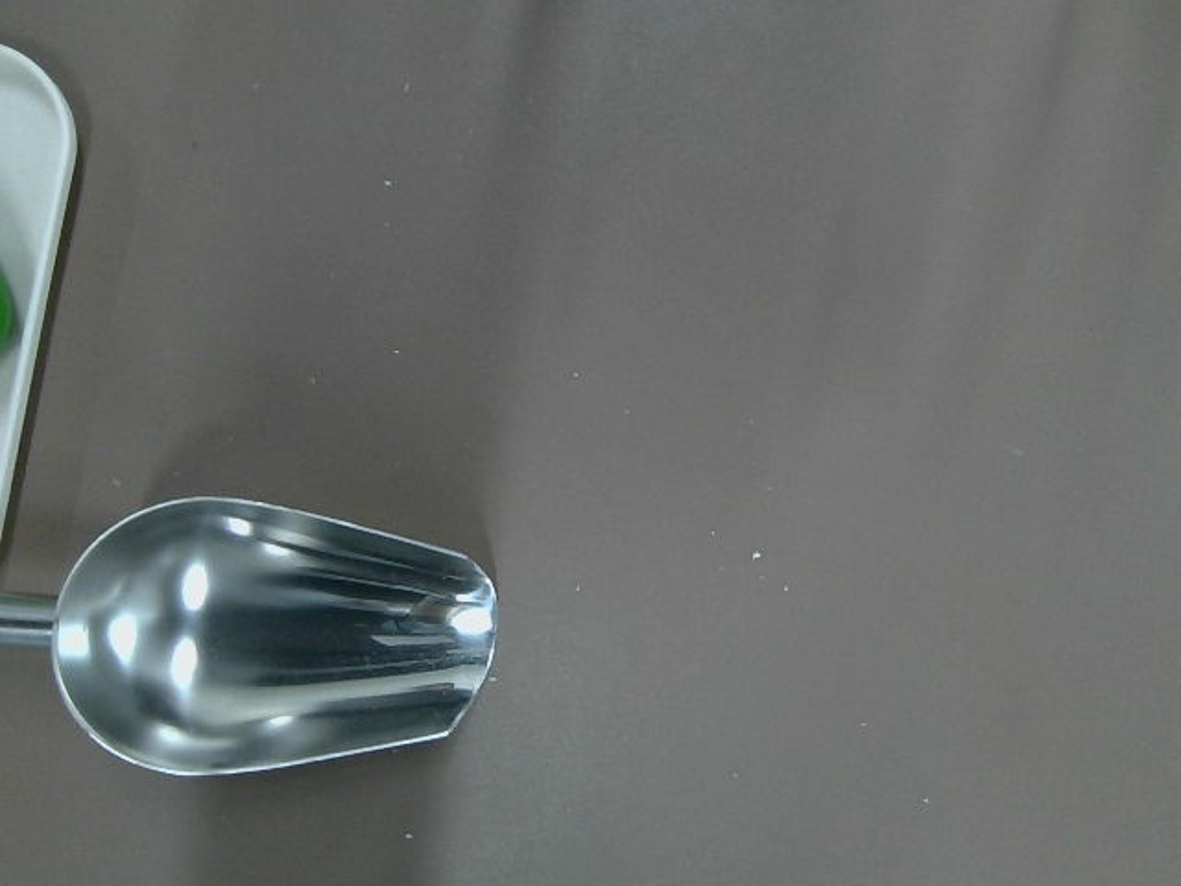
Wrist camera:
check: width of the steel scoop < 13 cm? (Y/N) Y
How far is the steel scoop from where the picture was taken? Tell me briefly. 30.9 cm or so.
